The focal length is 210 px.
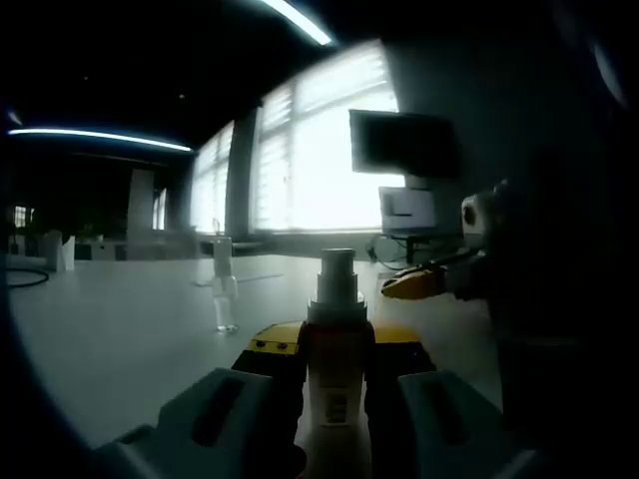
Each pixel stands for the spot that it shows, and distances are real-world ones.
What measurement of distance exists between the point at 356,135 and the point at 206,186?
3.113m

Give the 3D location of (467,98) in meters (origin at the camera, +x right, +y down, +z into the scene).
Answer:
(0.907, -0.869, 0.926)

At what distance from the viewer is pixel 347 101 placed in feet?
5.396

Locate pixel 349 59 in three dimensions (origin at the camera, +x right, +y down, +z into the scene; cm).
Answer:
(24.4, -178.6, 162.6)

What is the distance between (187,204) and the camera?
3.655 m

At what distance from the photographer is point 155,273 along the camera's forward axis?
0.560 m

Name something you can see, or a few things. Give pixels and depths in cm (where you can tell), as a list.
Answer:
- monitor [404,145]: 101.1 cm
- small clear bottle [225,289]
- white pump bottle [336,384]: 9.0 cm

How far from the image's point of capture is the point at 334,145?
1720 mm

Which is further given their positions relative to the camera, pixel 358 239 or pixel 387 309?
pixel 358 239

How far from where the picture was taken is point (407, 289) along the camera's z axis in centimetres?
20.6

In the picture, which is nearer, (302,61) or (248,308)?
(248,308)

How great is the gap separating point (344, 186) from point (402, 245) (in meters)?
0.734

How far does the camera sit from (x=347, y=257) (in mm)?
99

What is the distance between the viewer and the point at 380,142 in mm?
1017

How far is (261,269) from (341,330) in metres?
0.746

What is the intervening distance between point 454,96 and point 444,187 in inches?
25.85

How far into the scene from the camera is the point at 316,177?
1.834 meters

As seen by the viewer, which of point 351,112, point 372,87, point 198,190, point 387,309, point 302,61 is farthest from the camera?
point 198,190
